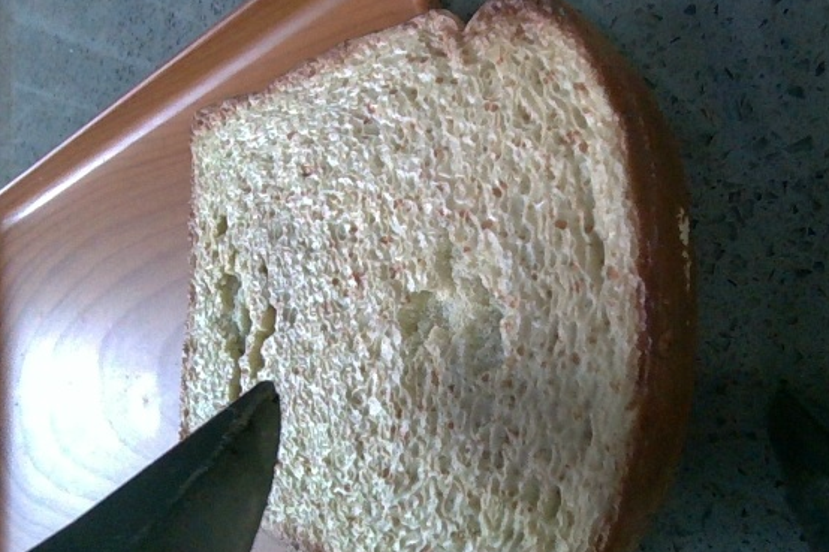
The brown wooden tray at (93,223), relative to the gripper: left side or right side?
left
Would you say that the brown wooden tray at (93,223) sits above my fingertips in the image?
yep
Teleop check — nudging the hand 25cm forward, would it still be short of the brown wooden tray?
nope
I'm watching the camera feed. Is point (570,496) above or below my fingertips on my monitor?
below
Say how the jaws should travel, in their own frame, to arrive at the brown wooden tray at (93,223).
left 16.4cm, down 3.5cm and forward 14.0cm
